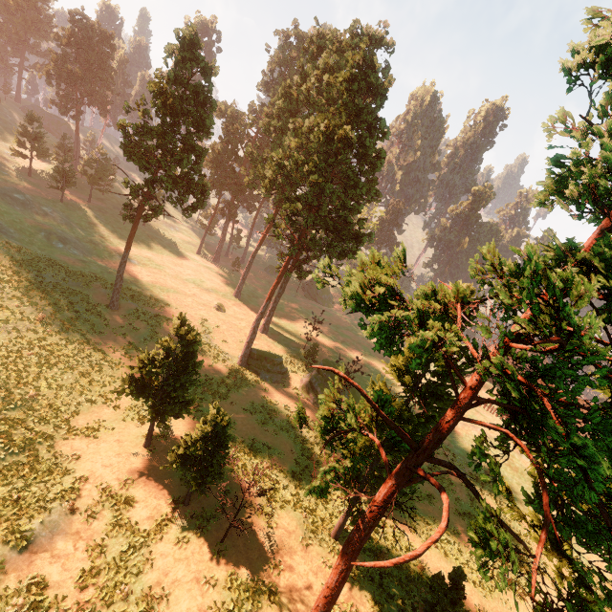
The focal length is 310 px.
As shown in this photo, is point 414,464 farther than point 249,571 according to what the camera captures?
No

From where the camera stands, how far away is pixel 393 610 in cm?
1584

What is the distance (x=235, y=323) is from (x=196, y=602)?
3054cm

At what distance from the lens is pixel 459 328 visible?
7.92m

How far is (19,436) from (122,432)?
498 cm

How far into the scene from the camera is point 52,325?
2402cm

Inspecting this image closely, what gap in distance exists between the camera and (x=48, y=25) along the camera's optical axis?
6481 cm

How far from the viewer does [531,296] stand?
12.5 feet

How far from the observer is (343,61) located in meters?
30.8

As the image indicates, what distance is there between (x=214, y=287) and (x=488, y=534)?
46231 mm

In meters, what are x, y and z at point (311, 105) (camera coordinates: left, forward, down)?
(-0.57, 33.34, -21.83)

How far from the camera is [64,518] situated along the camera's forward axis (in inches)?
536

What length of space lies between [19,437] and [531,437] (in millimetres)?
22426

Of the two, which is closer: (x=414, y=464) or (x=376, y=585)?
(x=414, y=464)

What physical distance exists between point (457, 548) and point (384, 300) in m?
24.3

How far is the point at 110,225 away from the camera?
4644cm

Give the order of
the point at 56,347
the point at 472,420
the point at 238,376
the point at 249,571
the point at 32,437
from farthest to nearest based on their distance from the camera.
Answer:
the point at 238,376 → the point at 56,347 → the point at 32,437 → the point at 249,571 → the point at 472,420

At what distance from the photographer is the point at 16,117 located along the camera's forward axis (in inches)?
2327

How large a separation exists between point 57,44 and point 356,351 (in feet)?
225

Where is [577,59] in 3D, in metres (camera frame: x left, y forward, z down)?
(-4.43, 5.00, -4.02)

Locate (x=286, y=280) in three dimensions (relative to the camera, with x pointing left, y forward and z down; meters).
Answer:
(2.56, 39.91, -3.30)

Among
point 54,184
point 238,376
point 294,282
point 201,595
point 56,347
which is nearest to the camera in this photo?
point 201,595

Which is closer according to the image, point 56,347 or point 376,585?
point 376,585
